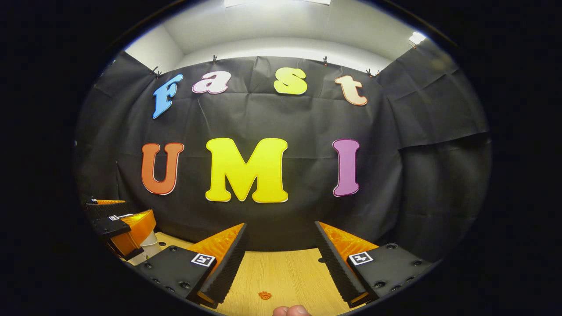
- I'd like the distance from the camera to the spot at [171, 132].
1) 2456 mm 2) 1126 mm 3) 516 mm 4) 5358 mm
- 3) 516 mm
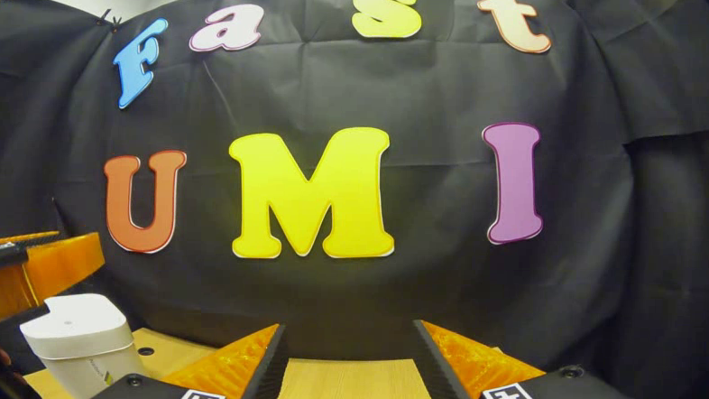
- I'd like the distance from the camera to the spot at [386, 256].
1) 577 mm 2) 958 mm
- 1) 577 mm
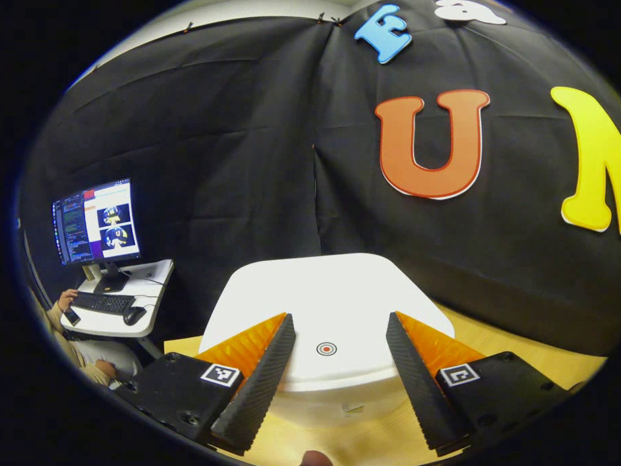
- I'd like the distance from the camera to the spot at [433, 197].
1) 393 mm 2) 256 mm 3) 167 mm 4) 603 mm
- 1) 393 mm
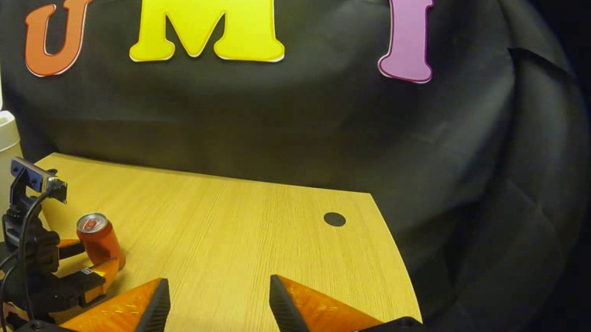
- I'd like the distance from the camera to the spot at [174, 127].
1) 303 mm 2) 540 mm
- 2) 540 mm
